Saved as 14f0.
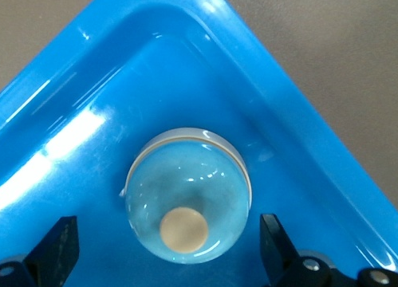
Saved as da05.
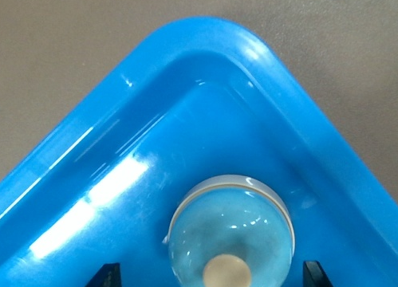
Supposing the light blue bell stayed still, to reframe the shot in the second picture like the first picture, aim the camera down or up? down
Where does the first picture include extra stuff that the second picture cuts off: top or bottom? bottom
